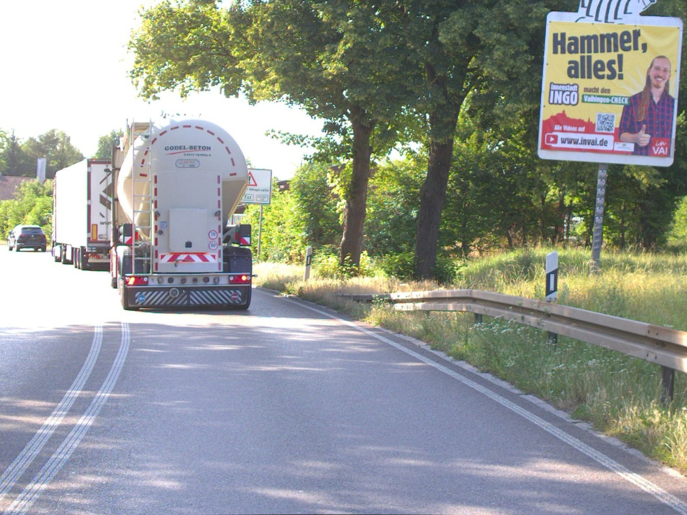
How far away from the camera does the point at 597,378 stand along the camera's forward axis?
1342 cm

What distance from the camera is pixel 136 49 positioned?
3407 centimetres

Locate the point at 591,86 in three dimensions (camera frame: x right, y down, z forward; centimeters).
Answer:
(462, -318, 2753)

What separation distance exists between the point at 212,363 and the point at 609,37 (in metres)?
13.2

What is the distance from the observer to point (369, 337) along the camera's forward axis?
2186cm

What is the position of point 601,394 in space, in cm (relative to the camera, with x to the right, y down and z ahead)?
(228, 121, 1307)

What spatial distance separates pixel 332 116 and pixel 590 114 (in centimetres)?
545

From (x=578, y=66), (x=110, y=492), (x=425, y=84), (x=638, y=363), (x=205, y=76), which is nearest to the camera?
(x=110, y=492)

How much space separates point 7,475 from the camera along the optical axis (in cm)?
922

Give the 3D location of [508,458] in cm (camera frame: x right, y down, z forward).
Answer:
(115, 139, 1027)

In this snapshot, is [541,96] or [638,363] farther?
[541,96]

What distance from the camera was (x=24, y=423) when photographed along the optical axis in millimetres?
11826

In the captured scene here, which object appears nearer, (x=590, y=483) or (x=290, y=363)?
(x=590, y=483)

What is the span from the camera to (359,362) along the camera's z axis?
17.6m

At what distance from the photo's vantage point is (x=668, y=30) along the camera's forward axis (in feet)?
89.5

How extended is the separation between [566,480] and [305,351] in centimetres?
1014

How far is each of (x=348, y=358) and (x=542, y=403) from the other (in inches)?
200

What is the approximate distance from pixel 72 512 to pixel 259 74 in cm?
2647

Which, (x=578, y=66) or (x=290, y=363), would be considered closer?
(x=290, y=363)

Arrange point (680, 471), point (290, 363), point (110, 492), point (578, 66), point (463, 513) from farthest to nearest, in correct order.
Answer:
1. point (578, 66)
2. point (290, 363)
3. point (680, 471)
4. point (110, 492)
5. point (463, 513)

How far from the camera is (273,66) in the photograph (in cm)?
3179

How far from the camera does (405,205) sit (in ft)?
161

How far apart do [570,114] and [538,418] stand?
15858 mm
